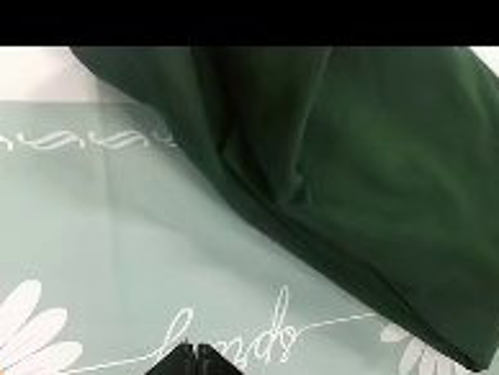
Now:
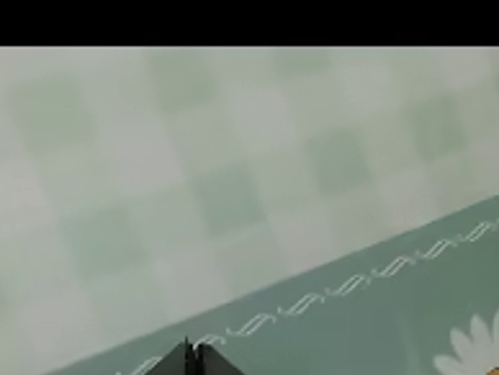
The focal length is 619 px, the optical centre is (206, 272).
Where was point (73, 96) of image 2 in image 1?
out of view
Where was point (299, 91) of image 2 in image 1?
out of view
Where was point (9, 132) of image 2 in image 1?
out of view
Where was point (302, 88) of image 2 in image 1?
out of view
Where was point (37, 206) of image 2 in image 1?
out of view
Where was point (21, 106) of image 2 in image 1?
out of view
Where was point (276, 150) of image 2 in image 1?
out of view
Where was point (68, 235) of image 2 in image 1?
out of view
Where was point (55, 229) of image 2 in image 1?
out of view
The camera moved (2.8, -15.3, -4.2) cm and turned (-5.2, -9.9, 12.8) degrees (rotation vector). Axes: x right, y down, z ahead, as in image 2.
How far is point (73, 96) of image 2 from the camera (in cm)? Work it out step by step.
Same point in image 1: out of view, so can't triangulate
Depth ≈ 34.6 cm
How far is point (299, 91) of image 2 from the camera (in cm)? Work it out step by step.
Same point in image 1: out of view, so can't triangulate
Depth ≈ 39.0 cm
